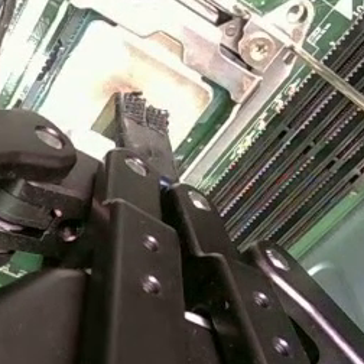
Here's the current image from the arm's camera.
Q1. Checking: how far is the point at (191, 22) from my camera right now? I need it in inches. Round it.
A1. It's about 6 in away.

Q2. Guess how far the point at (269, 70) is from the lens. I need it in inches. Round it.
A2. About 7 in from the camera.

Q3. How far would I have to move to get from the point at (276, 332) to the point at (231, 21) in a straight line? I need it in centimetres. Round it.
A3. About 10 cm apart.

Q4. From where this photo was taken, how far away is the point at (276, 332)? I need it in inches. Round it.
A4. It's roughly 4 in from the lens.

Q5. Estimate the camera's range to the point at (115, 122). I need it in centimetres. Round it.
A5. Roughly 16 cm.

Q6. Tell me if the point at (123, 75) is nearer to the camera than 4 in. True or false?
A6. False.

